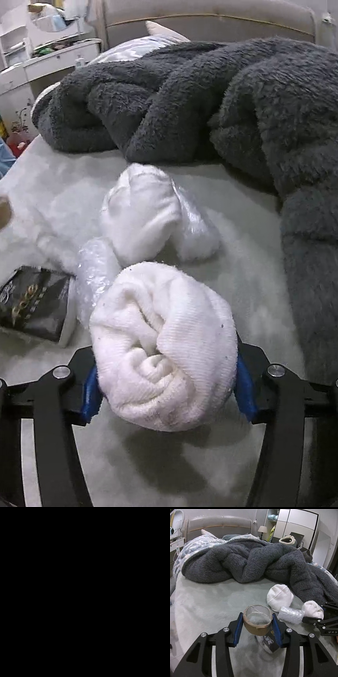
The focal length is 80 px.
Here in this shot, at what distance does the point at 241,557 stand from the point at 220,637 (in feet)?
0.93

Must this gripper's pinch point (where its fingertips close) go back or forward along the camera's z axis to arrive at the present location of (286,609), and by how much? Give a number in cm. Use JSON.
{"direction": "forward", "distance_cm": 3.9}

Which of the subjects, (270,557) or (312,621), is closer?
(312,621)

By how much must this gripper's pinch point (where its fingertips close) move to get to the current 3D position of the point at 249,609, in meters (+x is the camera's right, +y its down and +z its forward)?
(-0.014, -0.007, 0.012)

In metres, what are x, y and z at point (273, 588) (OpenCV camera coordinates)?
(0.052, -0.011, 0.210)

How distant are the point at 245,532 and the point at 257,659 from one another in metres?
2.06

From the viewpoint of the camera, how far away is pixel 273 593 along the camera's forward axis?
0.674 feet

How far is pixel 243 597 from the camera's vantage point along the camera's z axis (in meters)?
0.24

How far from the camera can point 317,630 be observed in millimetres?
170

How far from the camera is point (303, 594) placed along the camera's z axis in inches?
10.22

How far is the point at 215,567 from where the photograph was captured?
234mm

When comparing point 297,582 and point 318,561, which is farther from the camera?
point 318,561

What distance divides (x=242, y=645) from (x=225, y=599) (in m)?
0.14

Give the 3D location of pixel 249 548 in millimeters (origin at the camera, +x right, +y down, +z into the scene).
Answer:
(-25, -230, 360)

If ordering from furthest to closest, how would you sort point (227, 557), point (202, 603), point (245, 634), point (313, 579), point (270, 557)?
point (313, 579)
point (270, 557)
point (227, 557)
point (202, 603)
point (245, 634)

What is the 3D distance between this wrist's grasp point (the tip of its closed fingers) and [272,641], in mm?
66

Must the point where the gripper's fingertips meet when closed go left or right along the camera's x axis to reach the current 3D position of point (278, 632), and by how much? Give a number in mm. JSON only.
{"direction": "right", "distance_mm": 22}

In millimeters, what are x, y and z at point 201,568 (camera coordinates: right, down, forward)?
(-184, -85, 221)

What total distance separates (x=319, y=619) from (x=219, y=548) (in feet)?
1.10

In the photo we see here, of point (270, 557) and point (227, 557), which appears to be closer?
point (227, 557)

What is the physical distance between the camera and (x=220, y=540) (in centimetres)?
68.3

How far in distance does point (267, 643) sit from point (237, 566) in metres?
0.24

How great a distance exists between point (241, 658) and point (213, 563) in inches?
10.58

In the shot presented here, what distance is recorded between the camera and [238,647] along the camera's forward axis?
0.430 feet

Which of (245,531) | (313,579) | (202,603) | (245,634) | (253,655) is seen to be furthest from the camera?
(245,531)

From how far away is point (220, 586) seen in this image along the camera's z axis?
26.2 cm

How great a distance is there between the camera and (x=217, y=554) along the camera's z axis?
0.21 m
